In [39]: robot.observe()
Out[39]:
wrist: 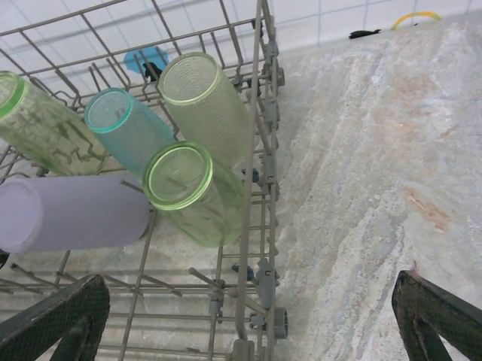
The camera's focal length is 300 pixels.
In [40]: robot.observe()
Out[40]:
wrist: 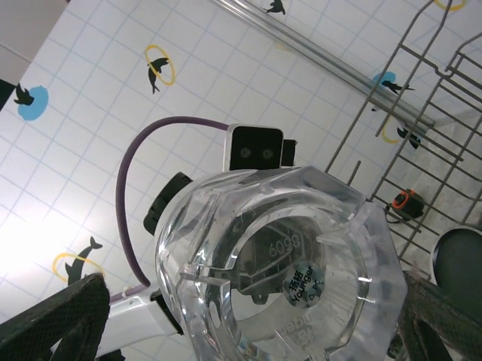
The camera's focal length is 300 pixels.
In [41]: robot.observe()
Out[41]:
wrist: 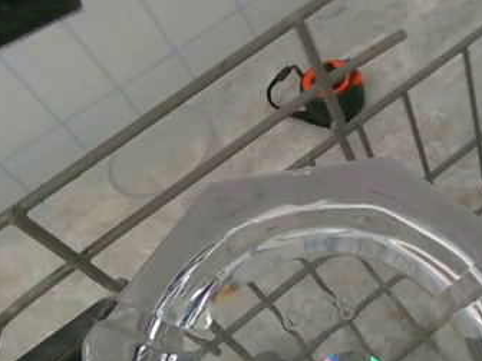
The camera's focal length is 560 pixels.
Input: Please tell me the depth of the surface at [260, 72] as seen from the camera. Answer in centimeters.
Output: 57
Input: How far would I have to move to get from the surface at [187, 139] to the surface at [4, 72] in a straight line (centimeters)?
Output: 18
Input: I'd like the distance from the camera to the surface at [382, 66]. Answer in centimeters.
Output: 51
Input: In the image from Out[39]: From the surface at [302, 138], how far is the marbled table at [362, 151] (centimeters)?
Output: 8
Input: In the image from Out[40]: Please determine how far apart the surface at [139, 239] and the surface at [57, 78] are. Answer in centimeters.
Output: 46
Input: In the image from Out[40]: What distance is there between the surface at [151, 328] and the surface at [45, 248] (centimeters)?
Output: 58
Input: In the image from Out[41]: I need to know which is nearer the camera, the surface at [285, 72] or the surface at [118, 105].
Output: surface at [285, 72]
